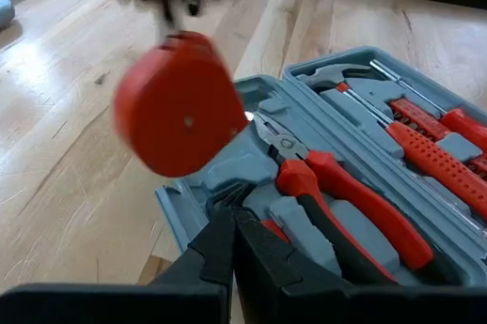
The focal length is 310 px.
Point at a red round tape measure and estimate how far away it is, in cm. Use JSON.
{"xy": [179, 117], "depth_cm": 14.9}
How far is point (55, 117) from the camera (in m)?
0.272
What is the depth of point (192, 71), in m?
0.140
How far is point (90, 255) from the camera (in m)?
0.191
